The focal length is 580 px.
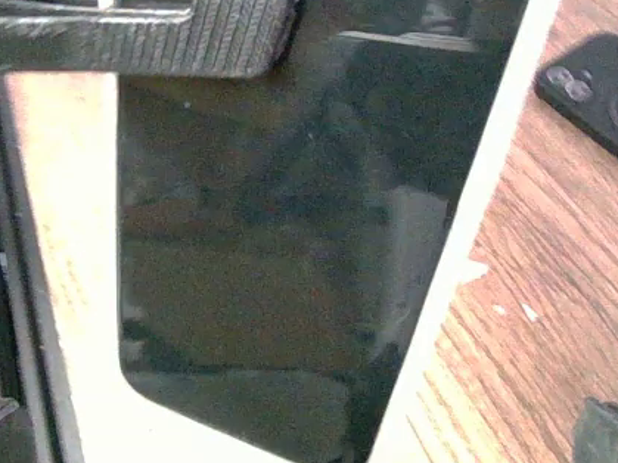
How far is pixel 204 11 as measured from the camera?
0.088 meters

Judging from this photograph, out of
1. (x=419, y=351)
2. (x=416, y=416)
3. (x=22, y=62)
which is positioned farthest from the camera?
(x=416, y=416)

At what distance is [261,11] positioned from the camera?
8.7cm

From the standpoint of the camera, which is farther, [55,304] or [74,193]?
[74,193]

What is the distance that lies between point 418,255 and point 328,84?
0.035 meters

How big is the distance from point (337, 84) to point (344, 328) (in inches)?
1.98

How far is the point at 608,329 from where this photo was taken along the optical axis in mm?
326

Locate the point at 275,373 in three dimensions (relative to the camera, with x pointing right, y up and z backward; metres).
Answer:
(-0.008, -0.033, -0.133)

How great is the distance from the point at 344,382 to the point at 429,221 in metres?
0.045

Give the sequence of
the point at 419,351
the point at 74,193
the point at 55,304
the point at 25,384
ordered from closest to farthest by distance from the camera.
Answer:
the point at 419,351
the point at 25,384
the point at 55,304
the point at 74,193

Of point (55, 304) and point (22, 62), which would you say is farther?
point (55, 304)

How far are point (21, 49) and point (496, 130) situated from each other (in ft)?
0.259

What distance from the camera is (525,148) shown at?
398mm

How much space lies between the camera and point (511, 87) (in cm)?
8.7

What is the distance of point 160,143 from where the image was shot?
11.4 centimetres

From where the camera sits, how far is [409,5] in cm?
8.7

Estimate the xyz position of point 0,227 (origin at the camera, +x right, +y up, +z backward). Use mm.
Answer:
(-235, 3, -431)

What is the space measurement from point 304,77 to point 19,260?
381 millimetres

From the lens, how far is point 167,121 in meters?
0.111

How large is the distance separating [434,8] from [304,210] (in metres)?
0.042

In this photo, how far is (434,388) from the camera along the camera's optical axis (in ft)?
1.062

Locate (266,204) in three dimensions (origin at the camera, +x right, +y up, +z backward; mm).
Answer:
(-8, 5, -112)
